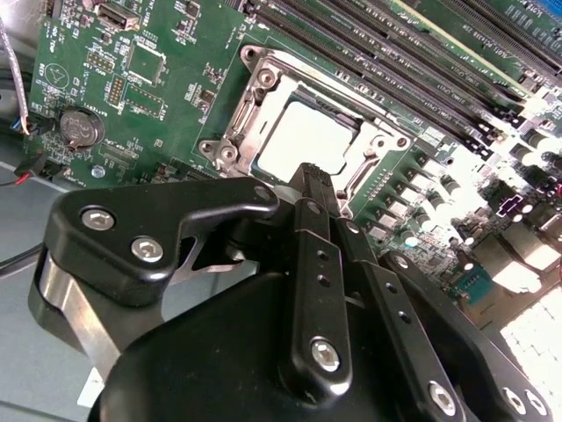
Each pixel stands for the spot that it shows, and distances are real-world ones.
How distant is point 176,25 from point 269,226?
0.386 feet

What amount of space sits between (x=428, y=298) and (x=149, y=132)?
0.539 ft

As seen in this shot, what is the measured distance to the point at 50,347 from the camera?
5.52 inches

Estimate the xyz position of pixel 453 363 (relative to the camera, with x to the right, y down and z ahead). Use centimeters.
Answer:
(4.7, 4.2, 9.3)

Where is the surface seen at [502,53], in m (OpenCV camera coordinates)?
(0.109, -0.077, 0.169)

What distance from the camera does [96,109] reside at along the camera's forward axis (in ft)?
0.620

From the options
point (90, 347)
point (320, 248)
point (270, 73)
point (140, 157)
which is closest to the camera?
point (90, 347)

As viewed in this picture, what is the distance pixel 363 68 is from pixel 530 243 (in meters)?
0.143

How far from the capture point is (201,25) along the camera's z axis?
16.6cm

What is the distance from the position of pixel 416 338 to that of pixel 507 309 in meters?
0.184

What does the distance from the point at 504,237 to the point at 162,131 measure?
220 millimetres

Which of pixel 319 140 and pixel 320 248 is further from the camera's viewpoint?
pixel 319 140

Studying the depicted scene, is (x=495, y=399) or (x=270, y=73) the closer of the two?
(x=495, y=399)

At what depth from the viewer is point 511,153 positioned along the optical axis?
195mm

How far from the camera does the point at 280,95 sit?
17.4cm

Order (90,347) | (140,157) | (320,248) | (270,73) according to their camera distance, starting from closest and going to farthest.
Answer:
(90,347)
(320,248)
(270,73)
(140,157)

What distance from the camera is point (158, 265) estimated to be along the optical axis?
0.234 ft

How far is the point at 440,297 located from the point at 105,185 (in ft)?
0.638

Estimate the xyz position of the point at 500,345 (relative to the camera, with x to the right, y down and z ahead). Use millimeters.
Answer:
(137, 84, 213)

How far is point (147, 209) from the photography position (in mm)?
84

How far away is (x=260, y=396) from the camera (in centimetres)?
5.9

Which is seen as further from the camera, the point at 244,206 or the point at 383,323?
the point at 244,206

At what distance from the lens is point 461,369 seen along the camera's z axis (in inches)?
3.54
